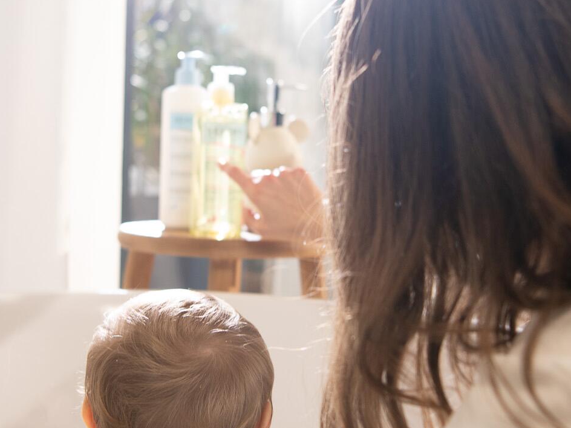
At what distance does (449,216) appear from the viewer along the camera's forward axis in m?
0.57

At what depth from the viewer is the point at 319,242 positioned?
106 centimetres

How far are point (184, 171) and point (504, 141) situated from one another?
3.10 ft

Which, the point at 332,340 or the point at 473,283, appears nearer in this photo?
the point at 473,283

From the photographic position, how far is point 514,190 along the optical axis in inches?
20.8

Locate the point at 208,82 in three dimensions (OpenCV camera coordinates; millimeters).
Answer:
(-205, -353, 2247)

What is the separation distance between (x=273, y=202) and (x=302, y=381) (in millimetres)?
333

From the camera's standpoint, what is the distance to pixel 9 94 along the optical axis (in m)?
1.38

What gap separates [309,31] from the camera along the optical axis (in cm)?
208

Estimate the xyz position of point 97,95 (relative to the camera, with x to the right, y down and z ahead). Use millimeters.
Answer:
(-344, -216, 1526)

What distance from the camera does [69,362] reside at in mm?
1051

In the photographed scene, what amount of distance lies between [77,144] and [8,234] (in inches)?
8.2

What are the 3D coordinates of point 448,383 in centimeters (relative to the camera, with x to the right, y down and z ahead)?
(18, 19, 96)

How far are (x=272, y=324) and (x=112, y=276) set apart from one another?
2.09 ft

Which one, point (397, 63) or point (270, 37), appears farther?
point (270, 37)

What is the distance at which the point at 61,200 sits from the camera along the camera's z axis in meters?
1.47

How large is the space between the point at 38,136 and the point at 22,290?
27 cm

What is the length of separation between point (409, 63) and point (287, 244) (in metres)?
0.78

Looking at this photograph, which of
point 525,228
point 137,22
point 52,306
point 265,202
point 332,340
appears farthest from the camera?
point 137,22

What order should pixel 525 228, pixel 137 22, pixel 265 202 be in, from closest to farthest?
pixel 525 228 < pixel 265 202 < pixel 137 22

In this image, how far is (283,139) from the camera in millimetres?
1421

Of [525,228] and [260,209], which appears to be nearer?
[525,228]

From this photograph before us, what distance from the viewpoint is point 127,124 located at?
205 cm
